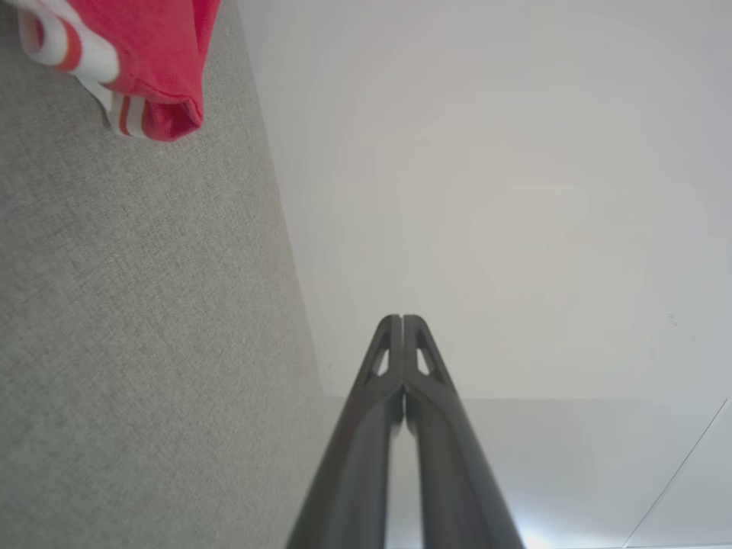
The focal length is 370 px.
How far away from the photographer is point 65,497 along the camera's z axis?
146 mm

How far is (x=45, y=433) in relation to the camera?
14.1 centimetres

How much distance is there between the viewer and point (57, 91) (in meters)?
0.152

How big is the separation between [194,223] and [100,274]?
0.252ft

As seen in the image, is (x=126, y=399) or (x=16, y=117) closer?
(x=16, y=117)

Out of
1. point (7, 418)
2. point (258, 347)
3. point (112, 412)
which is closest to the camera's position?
point (7, 418)

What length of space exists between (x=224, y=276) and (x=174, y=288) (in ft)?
0.184

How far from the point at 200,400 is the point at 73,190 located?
130mm

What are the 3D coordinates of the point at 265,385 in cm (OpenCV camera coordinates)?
(-8.4, 9.4, 32.6)

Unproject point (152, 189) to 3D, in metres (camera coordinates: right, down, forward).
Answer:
(-0.106, -0.043, 0.201)

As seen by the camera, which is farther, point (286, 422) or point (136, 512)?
point (286, 422)

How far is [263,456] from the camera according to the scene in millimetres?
308

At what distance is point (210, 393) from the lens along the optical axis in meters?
0.240

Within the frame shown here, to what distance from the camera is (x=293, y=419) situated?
1.295 ft

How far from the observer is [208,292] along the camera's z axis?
0.807 ft

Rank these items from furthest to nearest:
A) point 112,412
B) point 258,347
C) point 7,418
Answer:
point 258,347 → point 112,412 → point 7,418

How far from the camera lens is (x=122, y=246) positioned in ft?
0.588

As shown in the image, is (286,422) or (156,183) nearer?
(156,183)

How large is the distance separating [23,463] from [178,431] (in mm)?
80

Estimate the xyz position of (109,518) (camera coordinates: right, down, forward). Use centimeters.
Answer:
(-11.0, 10.5, 16.4)

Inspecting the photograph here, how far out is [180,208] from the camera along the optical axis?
0.224 meters

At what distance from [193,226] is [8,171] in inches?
4.05

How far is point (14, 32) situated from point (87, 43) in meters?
0.042
